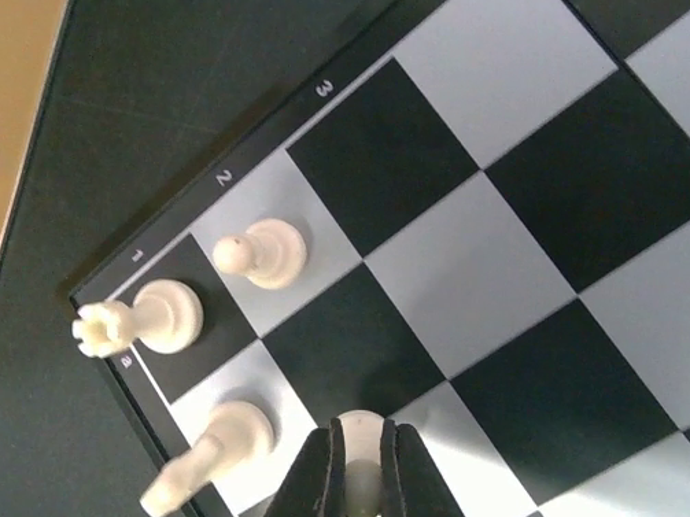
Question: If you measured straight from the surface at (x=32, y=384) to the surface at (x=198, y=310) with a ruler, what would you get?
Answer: About 8.2 centimetres, straight-line.

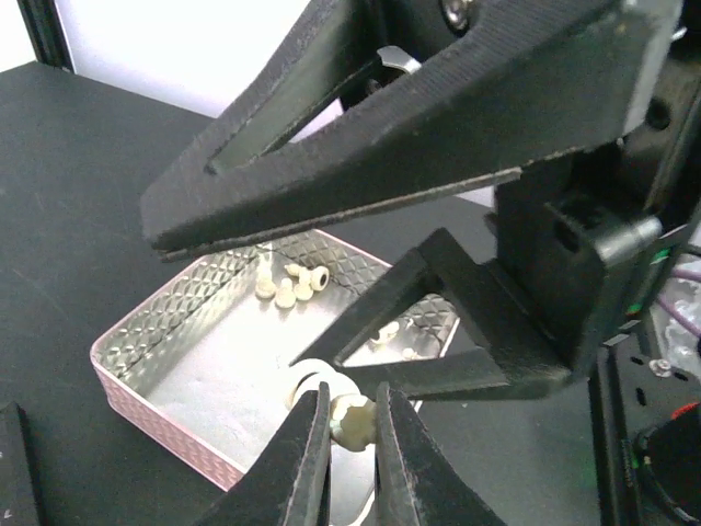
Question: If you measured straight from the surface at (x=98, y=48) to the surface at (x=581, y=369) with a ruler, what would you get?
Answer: About 69.0 centimetres, straight-line.

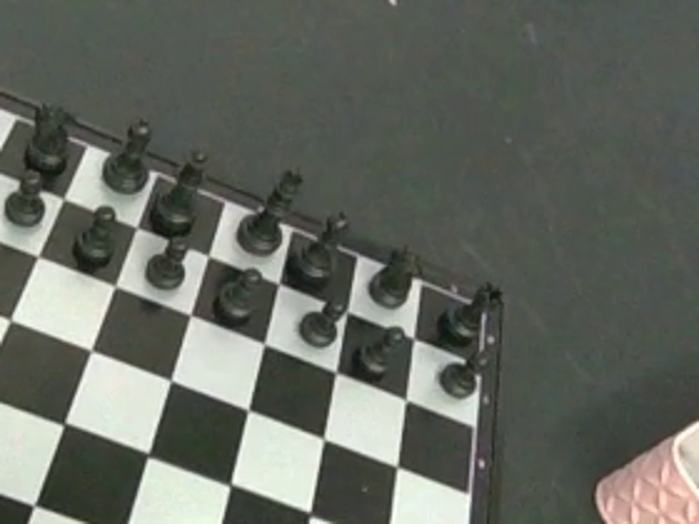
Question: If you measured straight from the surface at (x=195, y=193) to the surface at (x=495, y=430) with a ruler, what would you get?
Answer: About 15.8 centimetres, straight-line.

